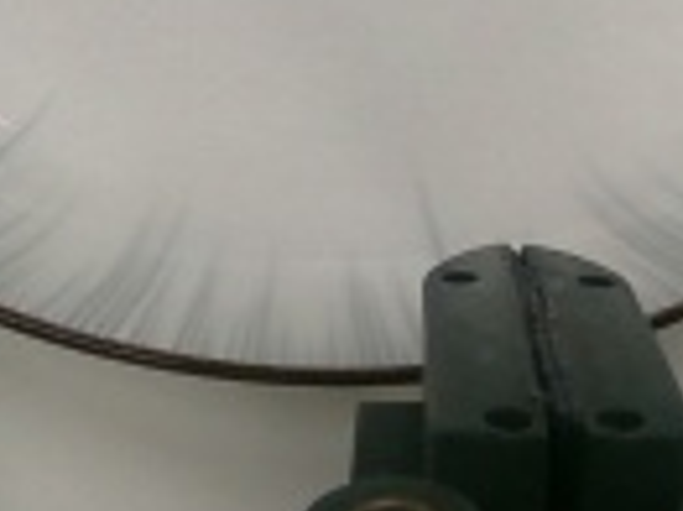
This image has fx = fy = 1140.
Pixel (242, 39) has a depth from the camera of 16 cm.
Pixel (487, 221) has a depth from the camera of 14 cm.
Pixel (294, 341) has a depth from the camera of 13 cm.
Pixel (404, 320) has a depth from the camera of 13 cm.
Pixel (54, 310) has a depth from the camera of 12 cm.
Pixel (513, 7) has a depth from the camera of 16 cm.
